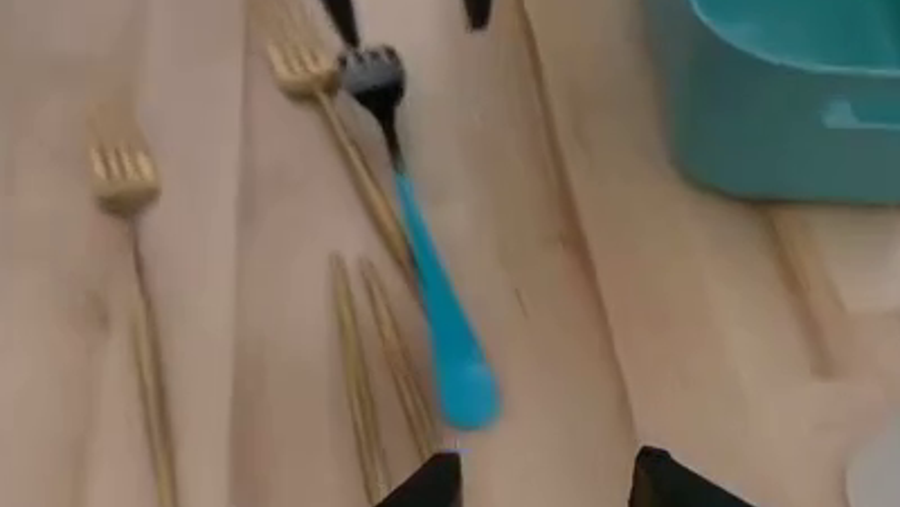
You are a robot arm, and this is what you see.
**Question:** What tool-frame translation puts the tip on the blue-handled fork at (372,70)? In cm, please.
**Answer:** Go 6 cm to the left, 6 cm up and 24 cm forward.

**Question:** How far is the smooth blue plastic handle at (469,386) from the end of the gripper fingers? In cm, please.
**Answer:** It's 15 cm.

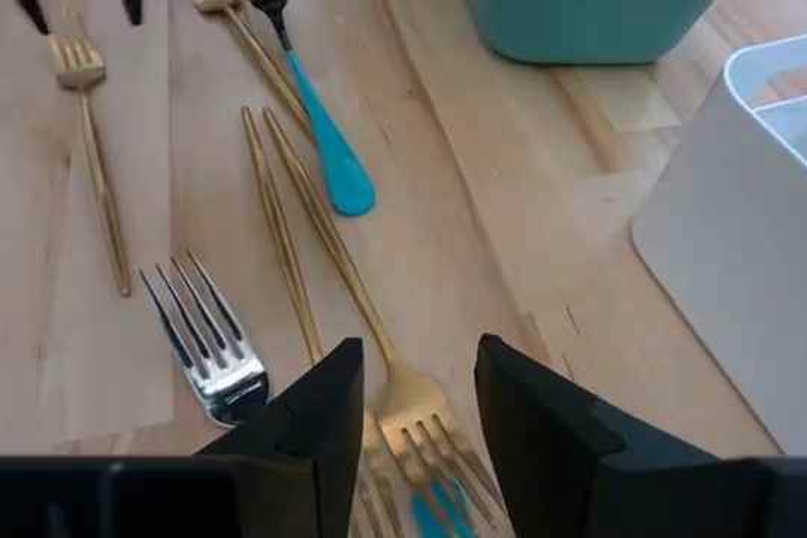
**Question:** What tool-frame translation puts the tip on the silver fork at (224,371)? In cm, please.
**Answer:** Go 7 cm to the left, 4 cm down and 6 cm forward.

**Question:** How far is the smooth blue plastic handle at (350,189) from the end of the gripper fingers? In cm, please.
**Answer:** It's 13 cm.

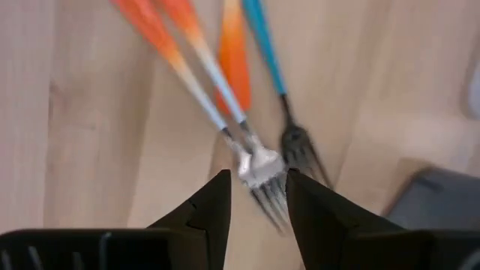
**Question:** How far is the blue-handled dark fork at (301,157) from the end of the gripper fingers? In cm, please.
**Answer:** It's 6 cm.

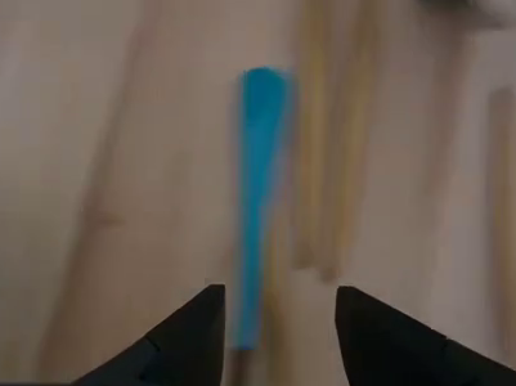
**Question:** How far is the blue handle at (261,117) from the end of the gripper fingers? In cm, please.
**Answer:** It's 9 cm.

